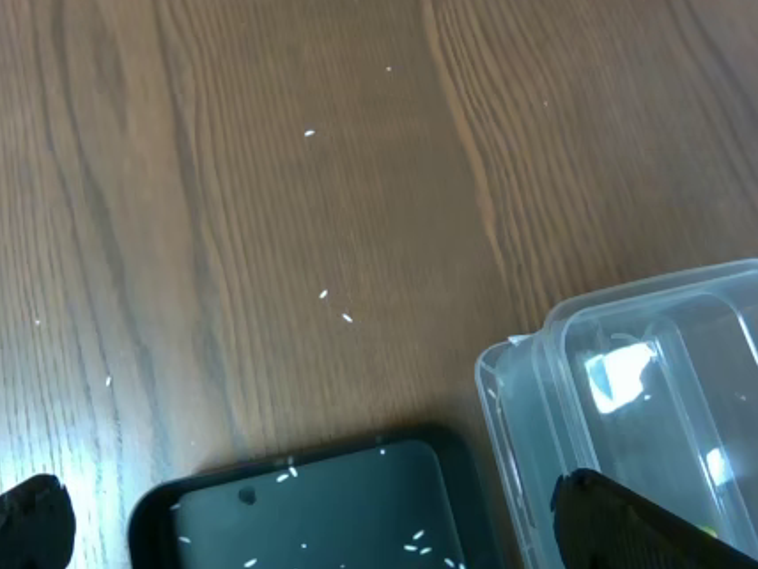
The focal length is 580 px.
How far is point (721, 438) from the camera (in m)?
0.339
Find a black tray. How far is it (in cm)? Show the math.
Position in the image: (275, 537)
Endpoints: (130, 522), (489, 522)
Size in the image = 489 - 130 = 359 px
Actual size ≈ 20.6 cm
Distance = focal length · actual size / size in the image = 580 · 20.6 / 359 = 33.3 cm
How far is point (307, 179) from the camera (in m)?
0.378
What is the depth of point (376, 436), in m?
0.343
